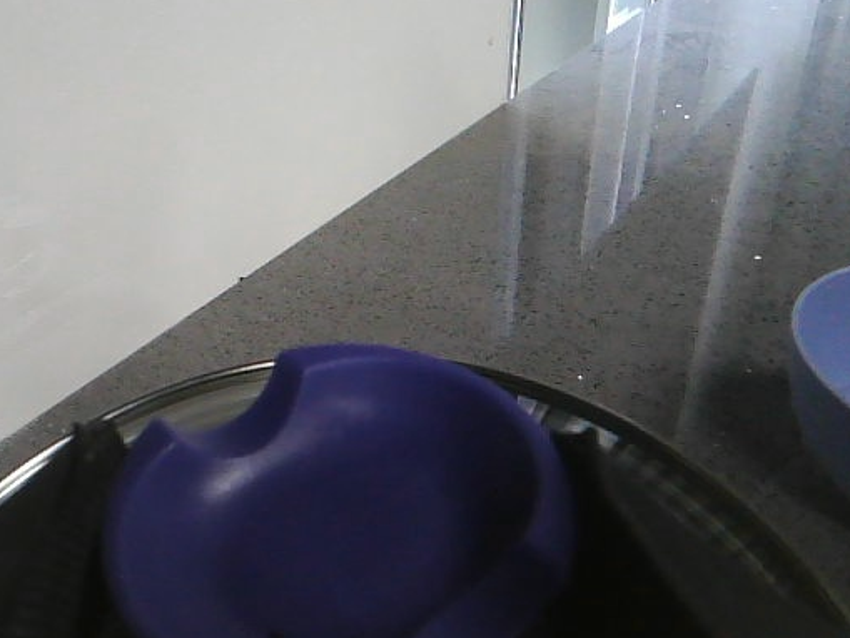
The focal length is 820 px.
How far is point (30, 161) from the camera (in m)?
0.366
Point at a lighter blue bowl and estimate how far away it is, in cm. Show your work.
Position in the image: (832, 309)
Opposite edges: (830, 273), (830, 473)
Size in the image = 473 - 273 = 200 px
True size ≈ 8.7 cm
Depth = focal length · true size / size in the image = 820 · 8.7 / 200 = 35.7 cm
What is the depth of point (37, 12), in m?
0.351
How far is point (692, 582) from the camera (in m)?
0.076
